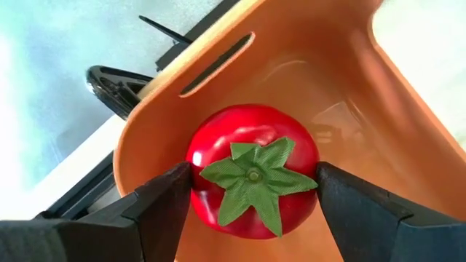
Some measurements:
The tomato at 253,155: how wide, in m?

That'd be about 0.052 m.

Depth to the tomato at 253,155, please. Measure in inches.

The depth is 3.6 in.

